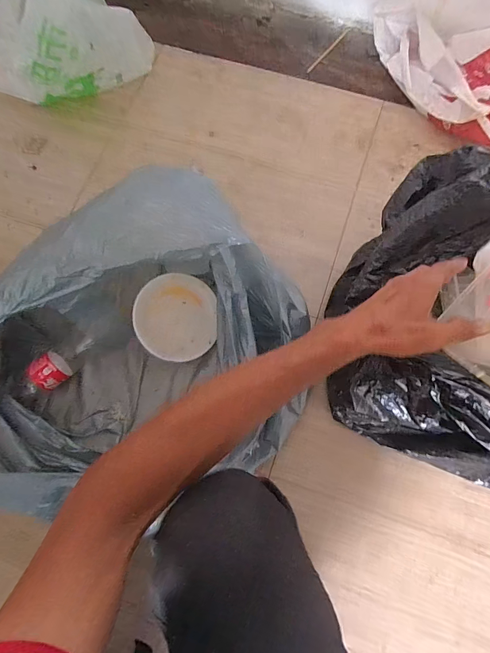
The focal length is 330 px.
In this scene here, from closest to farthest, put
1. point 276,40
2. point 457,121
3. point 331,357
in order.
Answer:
point 331,357 < point 457,121 < point 276,40

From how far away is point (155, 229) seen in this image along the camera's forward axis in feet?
1.626

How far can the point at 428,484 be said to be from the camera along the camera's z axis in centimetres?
56.7

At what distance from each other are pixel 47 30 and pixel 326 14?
69.4 centimetres

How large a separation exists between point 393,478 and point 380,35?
1038 mm

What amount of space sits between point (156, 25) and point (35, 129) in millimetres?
432

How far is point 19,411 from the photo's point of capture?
1.862 ft

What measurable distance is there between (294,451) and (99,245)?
1.502 feet

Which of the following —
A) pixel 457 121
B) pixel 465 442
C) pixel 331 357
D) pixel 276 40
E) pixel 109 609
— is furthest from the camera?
pixel 276 40

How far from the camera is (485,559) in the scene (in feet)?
1.756

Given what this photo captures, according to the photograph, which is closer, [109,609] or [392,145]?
[109,609]

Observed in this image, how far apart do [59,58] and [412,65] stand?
0.769 metres

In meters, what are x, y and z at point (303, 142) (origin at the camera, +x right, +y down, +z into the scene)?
(0.139, -0.434, 0.783)

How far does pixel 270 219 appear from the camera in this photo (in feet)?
2.310

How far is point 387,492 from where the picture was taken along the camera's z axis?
56.6 cm

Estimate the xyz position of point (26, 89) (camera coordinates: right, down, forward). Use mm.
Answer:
(-474, -512, 730)

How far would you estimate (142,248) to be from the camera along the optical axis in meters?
0.497

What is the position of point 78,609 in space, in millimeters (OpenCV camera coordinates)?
(-91, 156, 178)

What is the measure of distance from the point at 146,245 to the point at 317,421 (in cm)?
41.2

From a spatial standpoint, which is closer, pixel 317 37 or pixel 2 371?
pixel 2 371

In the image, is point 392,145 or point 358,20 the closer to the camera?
point 392,145

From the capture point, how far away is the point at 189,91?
829 mm

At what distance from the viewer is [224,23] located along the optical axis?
879 mm
